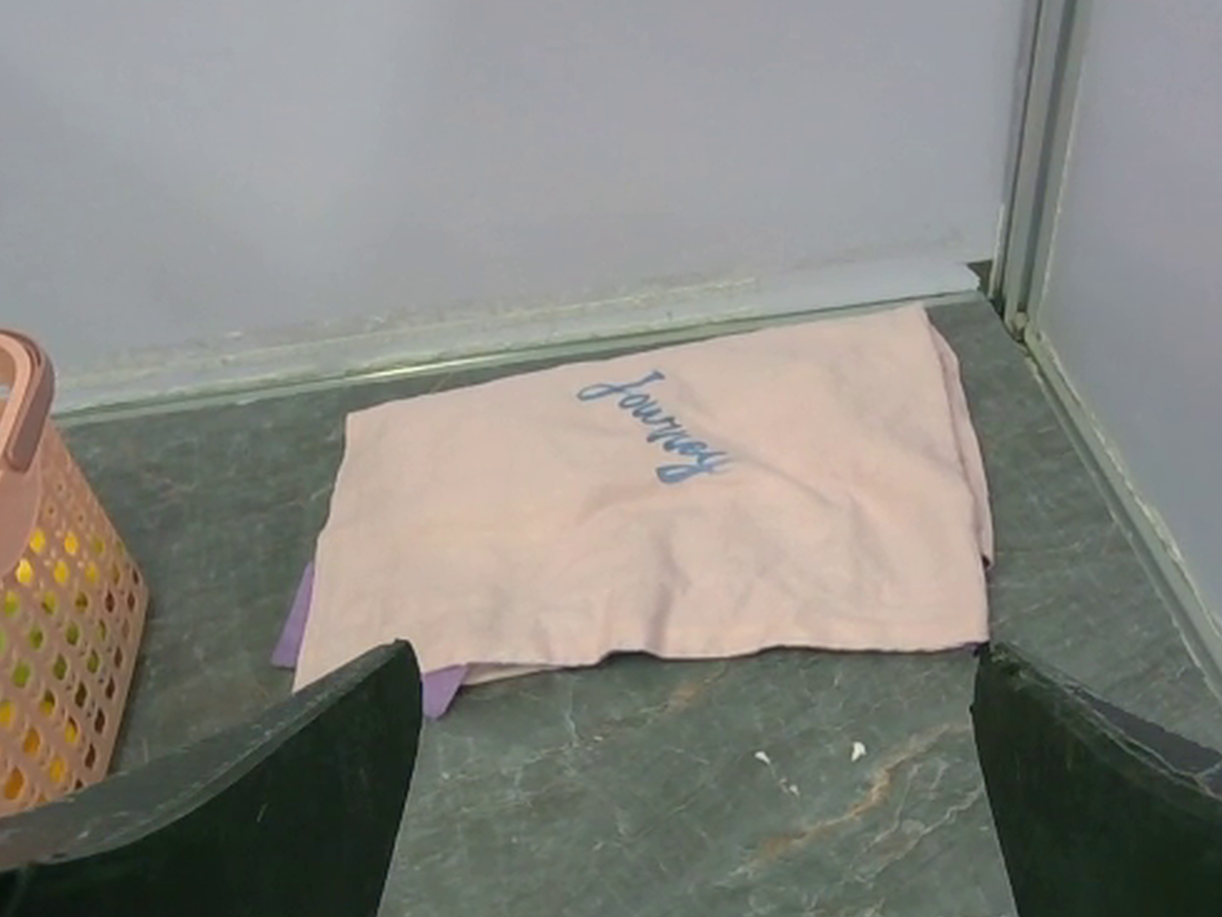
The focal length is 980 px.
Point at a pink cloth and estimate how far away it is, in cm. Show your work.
Position in the image: (718, 498)
Edge pixels: (329, 520), (982, 474)
Apparent size = √((982 − 329)² + (520 − 474)²) = 655 px
Actual size ≈ 41.4 cm
Depth = focal length × actual size ÷ apparent size = 980 × 41.4 ÷ 655 = 61.9 cm
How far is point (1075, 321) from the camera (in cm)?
69.9
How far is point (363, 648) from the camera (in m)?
0.554
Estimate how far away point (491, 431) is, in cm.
65.1
